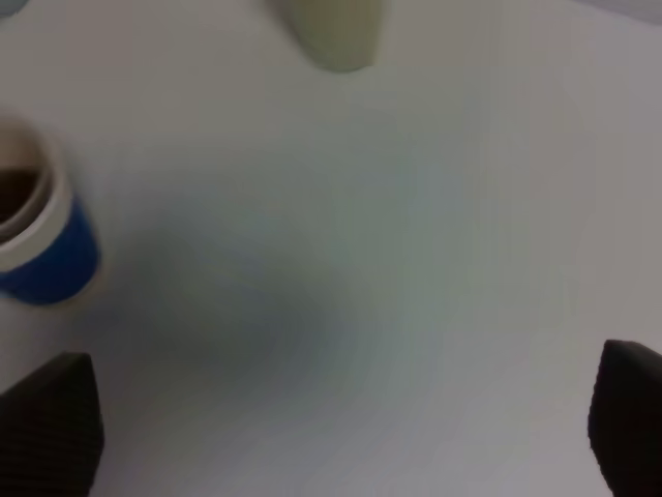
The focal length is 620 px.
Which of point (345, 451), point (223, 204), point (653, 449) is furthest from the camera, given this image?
point (223, 204)

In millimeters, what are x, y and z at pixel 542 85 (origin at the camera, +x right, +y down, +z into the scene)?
(133, -104, 391)

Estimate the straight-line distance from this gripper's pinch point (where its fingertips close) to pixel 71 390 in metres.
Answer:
0.050

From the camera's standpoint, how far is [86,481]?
11.4 cm

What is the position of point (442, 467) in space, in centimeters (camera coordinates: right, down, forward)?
(5.1, 9.6, 28.1)

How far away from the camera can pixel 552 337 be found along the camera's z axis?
31.2 centimetres

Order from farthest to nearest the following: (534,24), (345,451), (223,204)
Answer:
(534,24)
(223,204)
(345,451)

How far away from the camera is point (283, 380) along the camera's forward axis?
0.297m

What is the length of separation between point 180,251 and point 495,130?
0.196 m

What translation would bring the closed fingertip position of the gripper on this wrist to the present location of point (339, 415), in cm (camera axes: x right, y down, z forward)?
(0.0, 4.5, 17.1)

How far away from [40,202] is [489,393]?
8.42 inches

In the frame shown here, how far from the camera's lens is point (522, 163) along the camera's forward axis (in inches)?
14.24

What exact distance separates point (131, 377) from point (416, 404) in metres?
0.135

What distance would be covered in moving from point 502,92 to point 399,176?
3.63 inches

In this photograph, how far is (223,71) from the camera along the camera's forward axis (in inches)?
15.17

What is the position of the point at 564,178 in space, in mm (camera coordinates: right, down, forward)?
(134, -42, 357)

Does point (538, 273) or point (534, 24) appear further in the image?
point (534, 24)

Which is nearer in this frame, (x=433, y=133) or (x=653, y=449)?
(x=653, y=449)

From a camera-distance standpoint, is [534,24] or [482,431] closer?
[482,431]

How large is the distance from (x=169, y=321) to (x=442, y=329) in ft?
0.446

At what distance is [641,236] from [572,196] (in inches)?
1.64

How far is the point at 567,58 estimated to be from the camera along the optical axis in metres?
0.401

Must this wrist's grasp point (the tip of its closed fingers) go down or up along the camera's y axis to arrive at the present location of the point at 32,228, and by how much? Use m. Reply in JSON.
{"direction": "up", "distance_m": 0.040}

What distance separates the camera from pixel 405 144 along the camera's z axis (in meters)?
0.366

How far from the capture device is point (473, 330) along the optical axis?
31.2cm

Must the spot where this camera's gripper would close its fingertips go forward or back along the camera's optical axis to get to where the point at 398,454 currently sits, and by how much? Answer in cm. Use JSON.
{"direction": "forward", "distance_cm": 16.3}

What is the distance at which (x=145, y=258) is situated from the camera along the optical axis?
0.326 m
